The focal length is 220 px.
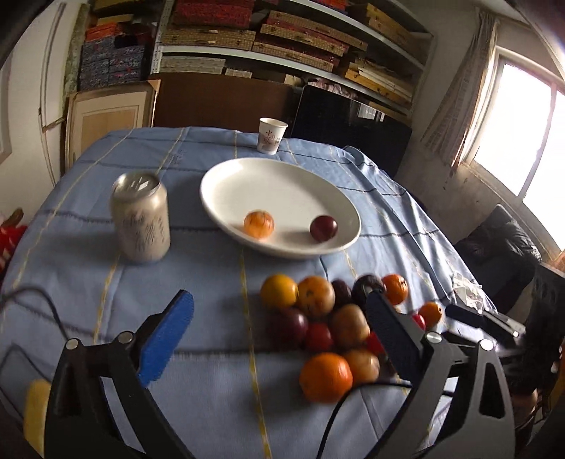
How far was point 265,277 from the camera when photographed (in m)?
0.253

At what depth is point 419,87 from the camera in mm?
1244

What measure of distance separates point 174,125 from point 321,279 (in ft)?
4.249

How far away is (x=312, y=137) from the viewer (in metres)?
1.284

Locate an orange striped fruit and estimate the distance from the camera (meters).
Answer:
[259, 224], 0.264 meters

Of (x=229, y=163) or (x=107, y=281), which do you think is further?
(x=229, y=163)

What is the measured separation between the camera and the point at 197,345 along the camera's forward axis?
171mm

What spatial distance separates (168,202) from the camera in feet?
1.000

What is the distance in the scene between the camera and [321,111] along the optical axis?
1.181 meters

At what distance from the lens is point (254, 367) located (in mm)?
170

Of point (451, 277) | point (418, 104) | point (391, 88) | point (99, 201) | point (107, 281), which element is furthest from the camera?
point (418, 104)

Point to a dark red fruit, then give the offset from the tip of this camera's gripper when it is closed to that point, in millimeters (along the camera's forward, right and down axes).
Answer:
(323, 228), offset (162, 60, -41)

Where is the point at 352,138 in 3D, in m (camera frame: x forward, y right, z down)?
(1.339, 0.505, -0.652)

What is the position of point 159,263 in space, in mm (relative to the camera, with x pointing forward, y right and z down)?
(223, -140, 36)

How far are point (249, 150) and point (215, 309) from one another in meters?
0.439

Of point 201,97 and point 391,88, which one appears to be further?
point 391,88

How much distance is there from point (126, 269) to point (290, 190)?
0.309m

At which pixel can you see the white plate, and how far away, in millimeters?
[247, 176], 391 millimeters

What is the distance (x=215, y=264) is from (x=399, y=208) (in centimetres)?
47.7

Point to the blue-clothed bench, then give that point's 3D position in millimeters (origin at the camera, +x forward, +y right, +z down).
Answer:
[198, 257], at (247, -97, 30)

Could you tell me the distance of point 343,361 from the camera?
0.153 meters
